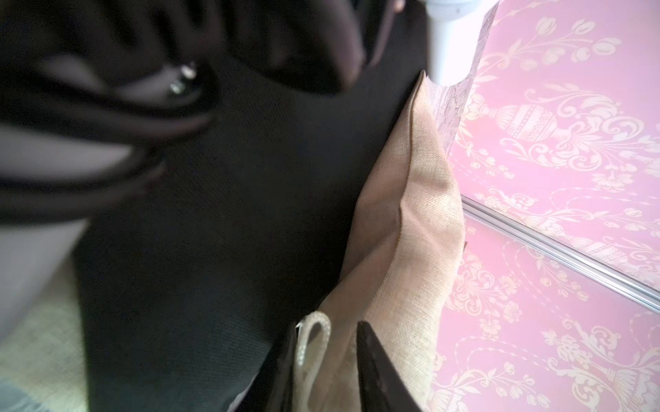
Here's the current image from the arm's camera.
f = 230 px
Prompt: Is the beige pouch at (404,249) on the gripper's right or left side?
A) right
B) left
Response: A

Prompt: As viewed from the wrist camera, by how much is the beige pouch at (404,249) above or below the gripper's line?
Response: 0.002 m up

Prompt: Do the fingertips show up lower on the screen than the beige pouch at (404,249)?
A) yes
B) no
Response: A

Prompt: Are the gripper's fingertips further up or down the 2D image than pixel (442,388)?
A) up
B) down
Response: A

